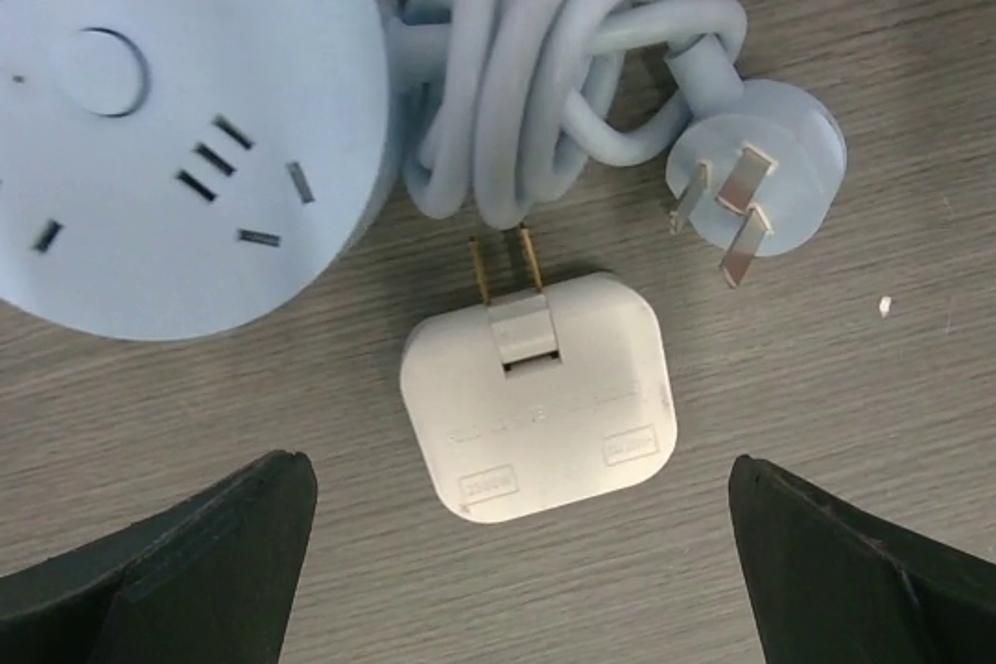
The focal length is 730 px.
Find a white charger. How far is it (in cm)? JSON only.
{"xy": [537, 388], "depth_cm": 17.8}
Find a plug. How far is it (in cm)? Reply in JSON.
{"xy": [758, 165], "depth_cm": 14.7}
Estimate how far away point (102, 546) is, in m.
0.09
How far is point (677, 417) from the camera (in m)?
0.20
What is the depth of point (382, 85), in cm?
12.8
